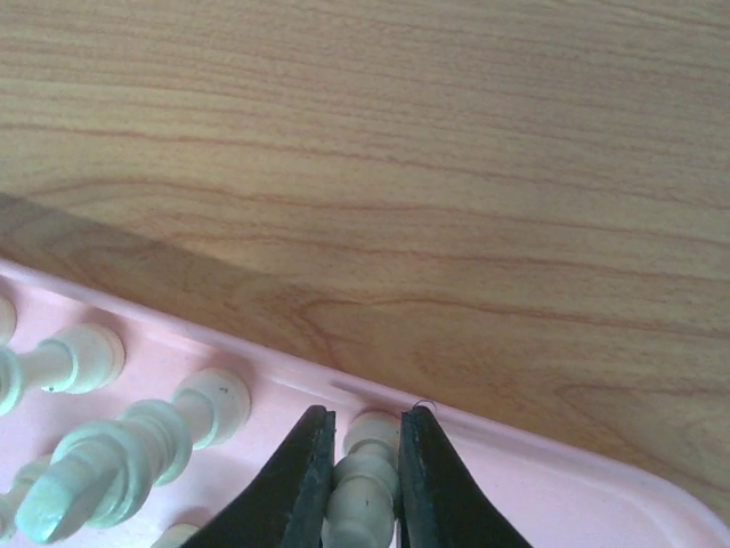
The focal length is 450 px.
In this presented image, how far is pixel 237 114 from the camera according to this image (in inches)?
4.65

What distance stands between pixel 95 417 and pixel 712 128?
171 millimetres

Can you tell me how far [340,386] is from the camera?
105 millimetres

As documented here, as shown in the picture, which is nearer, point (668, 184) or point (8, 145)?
point (668, 184)

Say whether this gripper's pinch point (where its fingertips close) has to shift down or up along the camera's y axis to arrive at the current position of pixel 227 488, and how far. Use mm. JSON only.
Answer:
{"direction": "down", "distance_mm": 21}

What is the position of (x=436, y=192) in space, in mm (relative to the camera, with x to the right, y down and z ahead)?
(18, -20, 112)

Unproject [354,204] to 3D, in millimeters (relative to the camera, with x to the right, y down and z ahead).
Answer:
(-3, -17, 114)

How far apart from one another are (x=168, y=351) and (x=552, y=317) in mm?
98

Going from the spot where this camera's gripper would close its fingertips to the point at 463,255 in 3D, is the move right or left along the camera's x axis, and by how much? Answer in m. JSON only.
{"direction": "right", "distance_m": 0.023}

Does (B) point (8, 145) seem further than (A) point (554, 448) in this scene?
Yes

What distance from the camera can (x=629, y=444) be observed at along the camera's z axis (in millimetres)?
106

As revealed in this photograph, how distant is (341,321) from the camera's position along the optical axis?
0.114 metres

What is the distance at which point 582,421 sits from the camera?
0.351 feet

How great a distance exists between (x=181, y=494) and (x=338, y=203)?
0.281 ft

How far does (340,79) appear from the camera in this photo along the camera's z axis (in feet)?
0.378

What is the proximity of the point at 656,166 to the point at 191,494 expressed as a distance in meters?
0.142

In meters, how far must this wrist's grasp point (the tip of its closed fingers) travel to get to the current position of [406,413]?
0.016

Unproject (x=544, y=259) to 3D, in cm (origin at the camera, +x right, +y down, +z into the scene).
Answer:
(4.4, -0.3, 10.9)

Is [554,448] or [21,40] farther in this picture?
[21,40]

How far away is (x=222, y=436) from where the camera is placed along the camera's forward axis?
0.104 m

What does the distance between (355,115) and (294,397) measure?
0.073 meters

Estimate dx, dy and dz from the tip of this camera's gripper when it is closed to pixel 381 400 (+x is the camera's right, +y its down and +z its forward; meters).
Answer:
(0.003, -0.004, 0.009)

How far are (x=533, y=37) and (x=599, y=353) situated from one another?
7.9 centimetres

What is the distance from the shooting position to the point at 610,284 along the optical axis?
0.350 ft

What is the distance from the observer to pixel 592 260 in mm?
107
